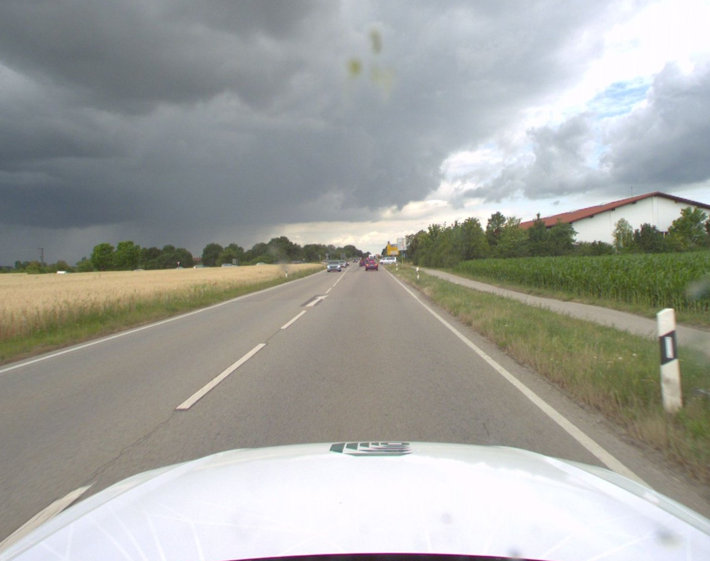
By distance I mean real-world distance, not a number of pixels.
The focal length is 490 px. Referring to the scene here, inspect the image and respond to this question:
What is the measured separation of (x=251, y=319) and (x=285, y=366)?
6.72 m

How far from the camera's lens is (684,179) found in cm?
393

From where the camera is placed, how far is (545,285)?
25256 mm

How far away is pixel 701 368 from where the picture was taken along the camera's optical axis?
516 cm

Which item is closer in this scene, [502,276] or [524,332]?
[524,332]

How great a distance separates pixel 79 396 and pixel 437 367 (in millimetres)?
4575

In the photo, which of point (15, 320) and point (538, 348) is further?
point (15, 320)

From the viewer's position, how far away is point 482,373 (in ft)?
21.1

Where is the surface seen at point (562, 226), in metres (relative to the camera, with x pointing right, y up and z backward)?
(26.41, 6.81, -61.31)

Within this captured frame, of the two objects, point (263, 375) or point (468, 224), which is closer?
point (263, 375)

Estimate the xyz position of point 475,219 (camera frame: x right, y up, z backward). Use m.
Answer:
(15.31, 7.66, -61.40)

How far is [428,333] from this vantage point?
1013 centimetres

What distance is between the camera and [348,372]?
6599mm

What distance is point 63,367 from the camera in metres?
7.91

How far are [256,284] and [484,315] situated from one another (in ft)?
78.5

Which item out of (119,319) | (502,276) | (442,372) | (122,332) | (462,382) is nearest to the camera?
(462,382)

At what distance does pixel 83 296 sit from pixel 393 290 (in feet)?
44.0

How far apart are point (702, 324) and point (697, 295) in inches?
103

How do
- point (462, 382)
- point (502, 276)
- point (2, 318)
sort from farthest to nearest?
point (502, 276) > point (2, 318) > point (462, 382)

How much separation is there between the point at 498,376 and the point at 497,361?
1024 mm

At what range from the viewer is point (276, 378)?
6.44 metres

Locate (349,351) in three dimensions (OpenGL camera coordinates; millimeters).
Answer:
(-84, -1158, -8187)

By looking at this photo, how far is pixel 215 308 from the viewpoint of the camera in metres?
17.6
